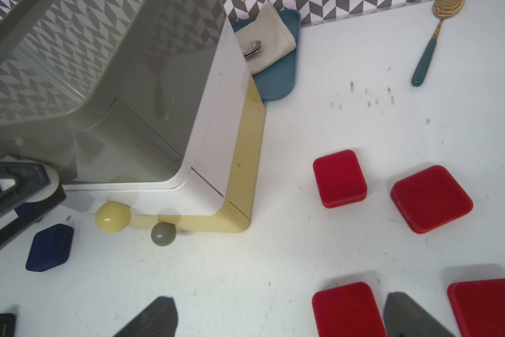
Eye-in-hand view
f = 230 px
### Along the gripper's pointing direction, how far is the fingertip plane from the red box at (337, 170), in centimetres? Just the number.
19

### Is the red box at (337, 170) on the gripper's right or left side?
right

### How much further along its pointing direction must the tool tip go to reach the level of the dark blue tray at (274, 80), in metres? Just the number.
0.36

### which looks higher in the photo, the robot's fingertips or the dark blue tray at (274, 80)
The dark blue tray at (274, 80)

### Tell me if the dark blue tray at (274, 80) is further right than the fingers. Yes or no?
Yes

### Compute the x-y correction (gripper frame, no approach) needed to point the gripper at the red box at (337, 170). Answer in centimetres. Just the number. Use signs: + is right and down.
(9, 3)

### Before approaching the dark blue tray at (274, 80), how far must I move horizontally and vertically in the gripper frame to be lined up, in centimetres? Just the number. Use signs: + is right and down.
(1, -4)

